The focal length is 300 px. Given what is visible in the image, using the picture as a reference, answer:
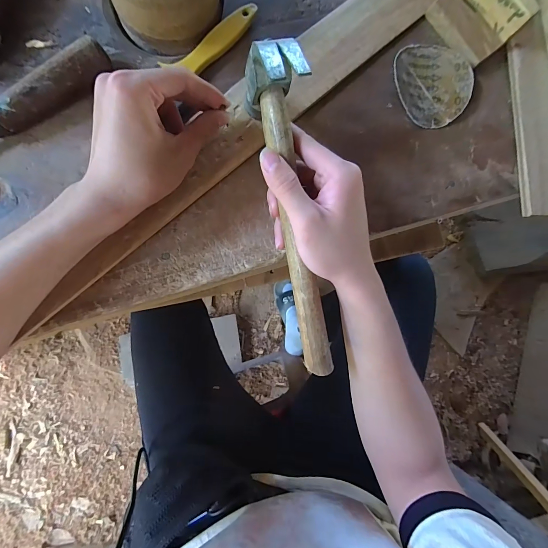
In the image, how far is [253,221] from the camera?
0.974 feet

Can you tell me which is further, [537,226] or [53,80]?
[537,226]

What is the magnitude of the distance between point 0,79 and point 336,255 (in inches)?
13.79

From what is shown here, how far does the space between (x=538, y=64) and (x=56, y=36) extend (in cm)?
50.8

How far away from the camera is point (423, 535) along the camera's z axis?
266 millimetres

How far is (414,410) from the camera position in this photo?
31.1 cm

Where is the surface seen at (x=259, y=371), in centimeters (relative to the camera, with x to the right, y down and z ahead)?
(-4.9, 33.5, 102.3)

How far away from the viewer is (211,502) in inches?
14.67

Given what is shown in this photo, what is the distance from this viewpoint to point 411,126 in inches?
12.67

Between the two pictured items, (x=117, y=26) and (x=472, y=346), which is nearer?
(x=117, y=26)

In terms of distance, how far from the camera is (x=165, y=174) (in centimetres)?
24.1

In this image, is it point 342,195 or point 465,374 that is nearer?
point 342,195

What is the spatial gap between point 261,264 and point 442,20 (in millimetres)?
332

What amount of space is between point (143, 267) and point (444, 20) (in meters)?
0.412

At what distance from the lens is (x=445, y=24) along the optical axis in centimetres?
32.4

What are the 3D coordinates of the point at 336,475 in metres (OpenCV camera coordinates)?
(0.102, 0.330, 0.485)

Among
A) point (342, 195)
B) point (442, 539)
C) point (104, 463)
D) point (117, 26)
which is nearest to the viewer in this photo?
point (342, 195)

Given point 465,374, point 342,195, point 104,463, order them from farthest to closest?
point 465,374
point 104,463
point 342,195

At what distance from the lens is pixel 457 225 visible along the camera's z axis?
1.137 m

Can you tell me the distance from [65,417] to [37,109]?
1042 millimetres

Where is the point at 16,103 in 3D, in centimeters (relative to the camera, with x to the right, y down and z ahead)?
(-22.0, -14.6, 25.3)

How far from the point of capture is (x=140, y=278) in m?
0.280

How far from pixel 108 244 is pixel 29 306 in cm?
7.6
